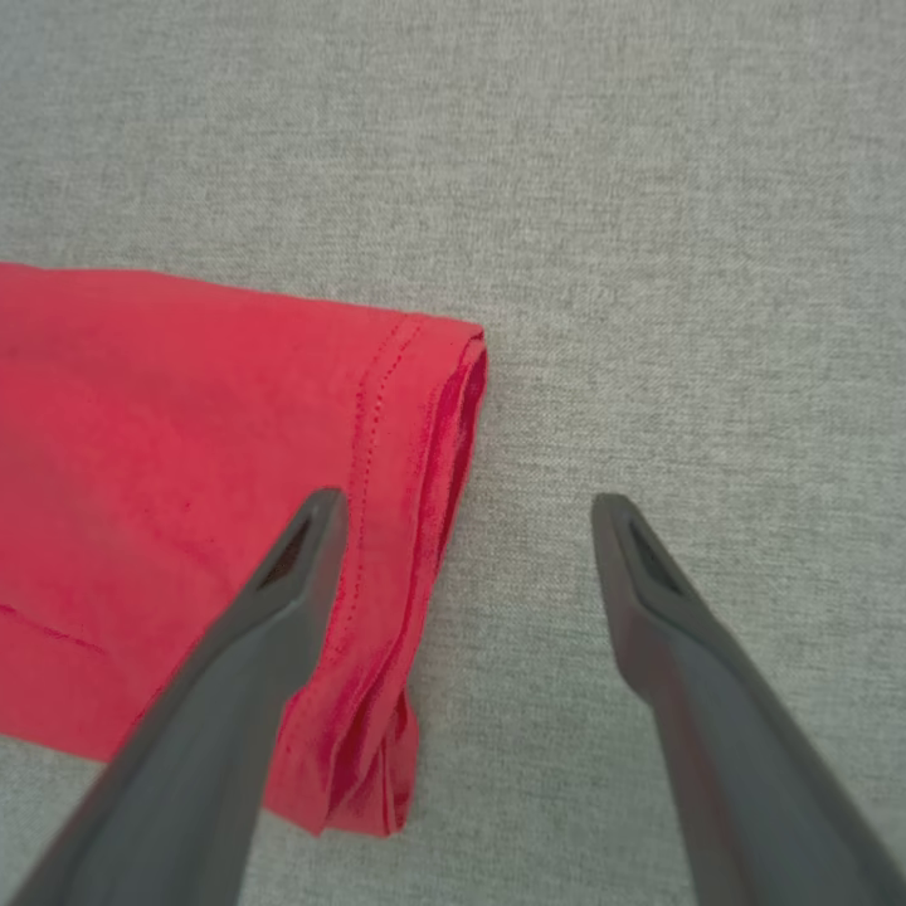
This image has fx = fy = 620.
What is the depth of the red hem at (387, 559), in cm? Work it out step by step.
True span ≈ 11.5 cm
Opposite edges: (334, 826), (433, 331)
Span in the image = sqrt((433 - 334)^2 + (826 - 331)^2) = 505 px
Depth = focal length * true span / span in the image = 620 * 11.5 / 505 = 14.1 cm
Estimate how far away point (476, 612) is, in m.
0.147
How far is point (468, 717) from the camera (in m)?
0.145
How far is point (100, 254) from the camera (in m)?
0.175
